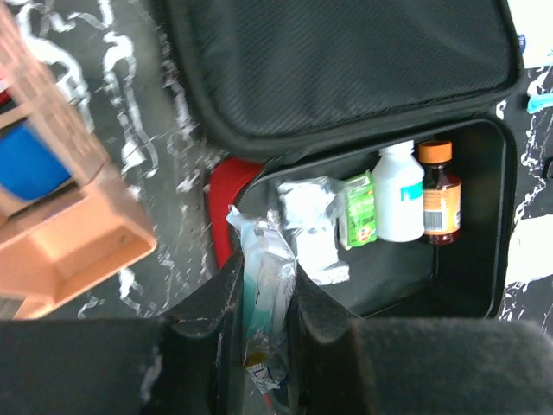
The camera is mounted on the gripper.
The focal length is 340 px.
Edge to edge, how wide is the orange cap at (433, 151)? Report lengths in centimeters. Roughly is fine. Just about 2 centimeters.
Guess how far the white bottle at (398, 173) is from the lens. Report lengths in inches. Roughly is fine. Estimated at 12 inches.
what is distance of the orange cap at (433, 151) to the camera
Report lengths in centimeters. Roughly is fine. About 32 centimeters.
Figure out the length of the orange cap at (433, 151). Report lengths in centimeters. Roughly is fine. Approximately 3 centimeters.
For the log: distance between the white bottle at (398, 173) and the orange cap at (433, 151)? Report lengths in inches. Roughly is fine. Somewhere around 2 inches.
